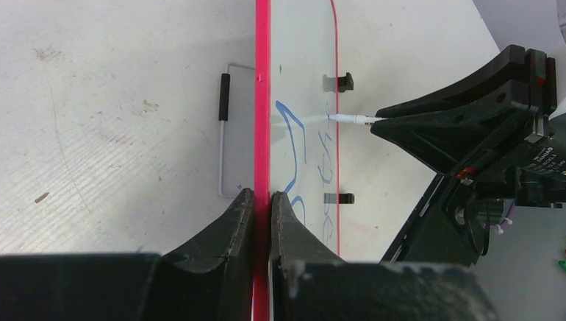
the point at 290,226 vs the point at 512,58 nearer: point at 290,226
the point at 120,89 vs the point at 527,278 nearer: point at 120,89
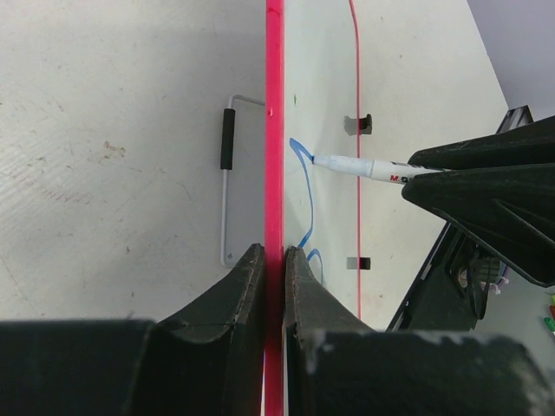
the point at 56,175 vs the point at 445,269 nearer: point at 56,175
the point at 319,254 vs the point at 166,16 nearer: point at 319,254
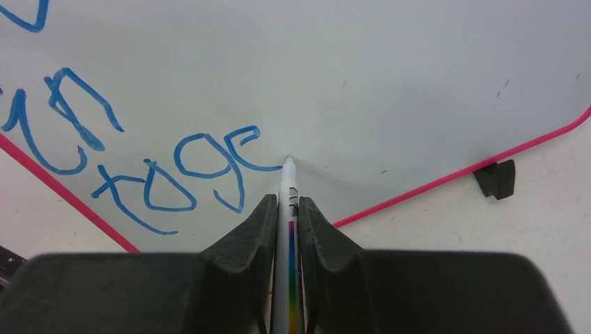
the point at 54,156 vs the point at 571,127 nearer: point at 54,156
the point at 26,178 vs the point at 100,147 nearer: point at 100,147
